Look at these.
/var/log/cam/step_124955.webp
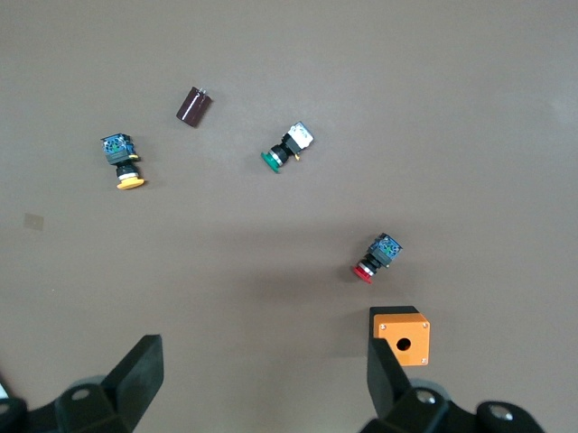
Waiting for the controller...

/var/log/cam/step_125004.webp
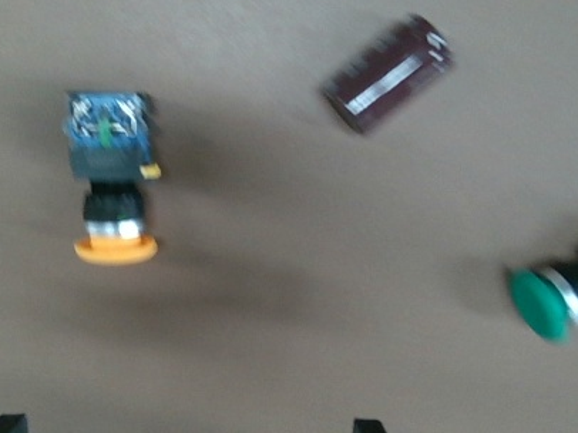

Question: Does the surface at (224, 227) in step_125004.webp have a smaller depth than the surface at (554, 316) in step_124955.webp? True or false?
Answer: true

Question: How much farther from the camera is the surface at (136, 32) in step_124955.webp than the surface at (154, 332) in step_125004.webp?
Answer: 22.0 centimetres

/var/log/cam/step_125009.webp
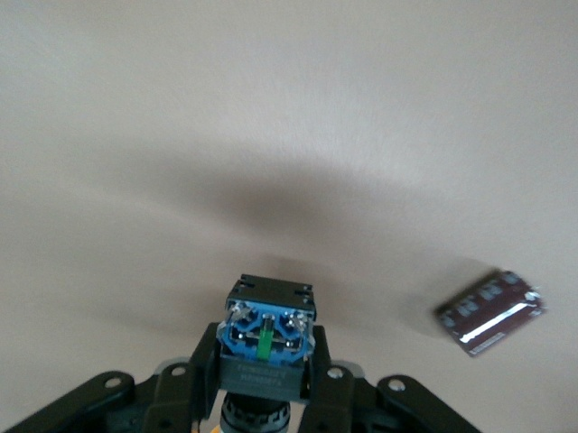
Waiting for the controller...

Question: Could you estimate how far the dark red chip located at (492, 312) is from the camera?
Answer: 20.2 centimetres

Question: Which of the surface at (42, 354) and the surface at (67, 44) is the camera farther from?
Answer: the surface at (42, 354)

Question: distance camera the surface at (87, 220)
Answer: 22.5 centimetres

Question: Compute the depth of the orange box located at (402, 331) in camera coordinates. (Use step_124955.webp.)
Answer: 52.2 centimetres

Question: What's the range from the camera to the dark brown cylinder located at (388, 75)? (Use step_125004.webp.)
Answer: 24.8 centimetres

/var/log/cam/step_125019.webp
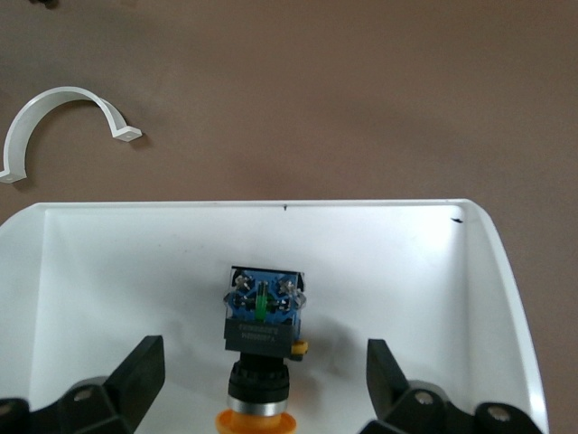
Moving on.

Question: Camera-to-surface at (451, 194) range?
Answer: 38.3 centimetres

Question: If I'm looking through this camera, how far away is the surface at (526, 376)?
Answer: 12.9 centimetres

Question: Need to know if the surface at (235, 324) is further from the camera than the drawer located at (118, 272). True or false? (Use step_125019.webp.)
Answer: false

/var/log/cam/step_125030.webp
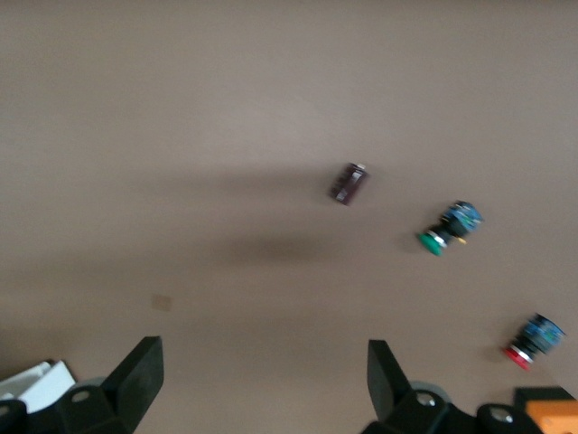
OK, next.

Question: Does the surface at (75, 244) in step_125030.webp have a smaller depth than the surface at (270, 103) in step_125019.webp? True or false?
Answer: false

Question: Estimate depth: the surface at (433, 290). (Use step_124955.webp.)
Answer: 57.8 centimetres

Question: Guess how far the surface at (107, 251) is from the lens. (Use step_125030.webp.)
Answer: 49.5 centimetres

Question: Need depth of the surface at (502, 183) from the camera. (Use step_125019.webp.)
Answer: 37.5 centimetres

